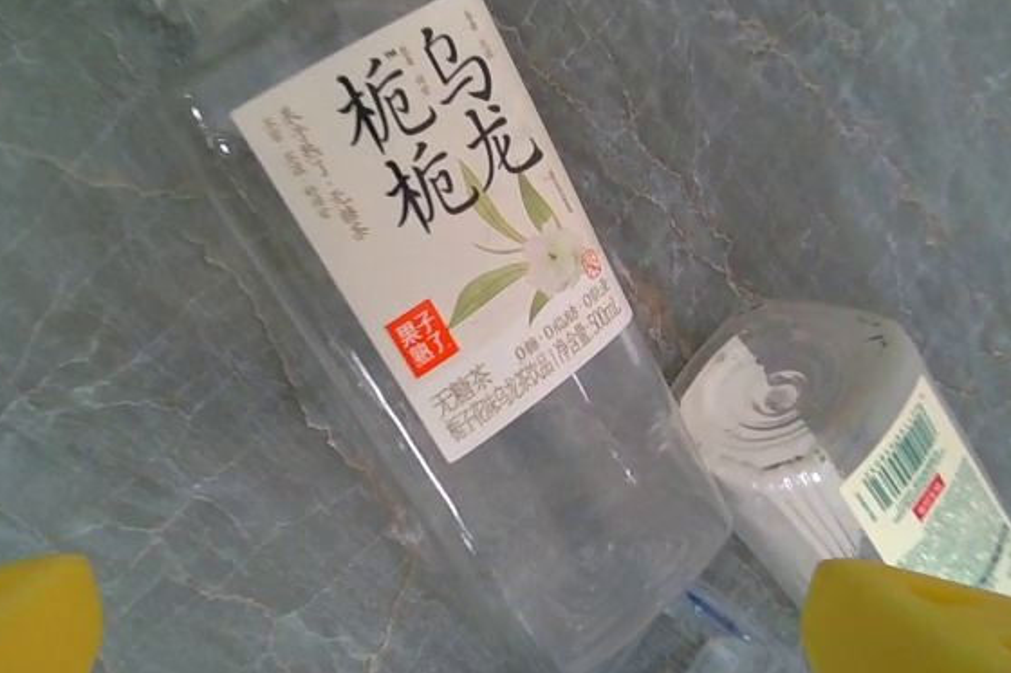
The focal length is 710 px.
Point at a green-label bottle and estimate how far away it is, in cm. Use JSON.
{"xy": [856, 464], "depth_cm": 16.7}
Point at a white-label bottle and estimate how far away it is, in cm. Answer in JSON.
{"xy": [450, 257], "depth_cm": 14.0}
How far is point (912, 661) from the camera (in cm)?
7.4
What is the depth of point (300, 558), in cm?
19.0
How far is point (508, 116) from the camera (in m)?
0.144
